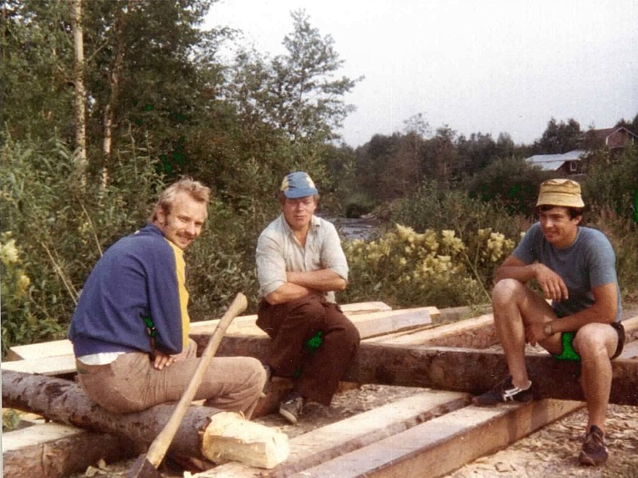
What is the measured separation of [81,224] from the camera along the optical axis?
510cm

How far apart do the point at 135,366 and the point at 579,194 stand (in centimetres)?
190

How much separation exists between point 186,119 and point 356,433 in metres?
3.09

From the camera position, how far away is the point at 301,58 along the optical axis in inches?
172

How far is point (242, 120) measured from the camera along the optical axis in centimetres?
471

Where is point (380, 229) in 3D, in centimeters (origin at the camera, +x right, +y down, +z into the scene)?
(63, -10, 803)

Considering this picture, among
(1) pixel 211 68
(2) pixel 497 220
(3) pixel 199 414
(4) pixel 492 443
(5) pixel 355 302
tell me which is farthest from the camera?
(2) pixel 497 220

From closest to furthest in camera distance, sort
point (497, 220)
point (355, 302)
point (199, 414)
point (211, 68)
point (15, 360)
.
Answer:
point (199, 414)
point (15, 360)
point (211, 68)
point (355, 302)
point (497, 220)

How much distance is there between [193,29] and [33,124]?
4.18 ft

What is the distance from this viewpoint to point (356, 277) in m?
6.99

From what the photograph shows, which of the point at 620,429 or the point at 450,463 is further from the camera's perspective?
the point at 620,429

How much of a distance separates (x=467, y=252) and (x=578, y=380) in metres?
4.61

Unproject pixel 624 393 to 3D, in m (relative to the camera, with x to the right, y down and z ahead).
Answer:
(1.27, 0.64, 3.21)

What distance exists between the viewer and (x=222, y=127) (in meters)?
4.92

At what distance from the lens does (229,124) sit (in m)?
4.78

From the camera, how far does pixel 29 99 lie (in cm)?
535

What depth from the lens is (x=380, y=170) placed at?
23.8 feet

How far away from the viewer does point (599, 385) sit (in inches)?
121

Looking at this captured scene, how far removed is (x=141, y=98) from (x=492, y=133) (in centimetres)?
408

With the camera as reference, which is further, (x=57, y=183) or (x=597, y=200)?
(x=597, y=200)

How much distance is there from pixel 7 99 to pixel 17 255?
43.5 inches

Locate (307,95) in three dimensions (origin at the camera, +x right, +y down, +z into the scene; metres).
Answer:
(-0.07, -0.83, 4.51)
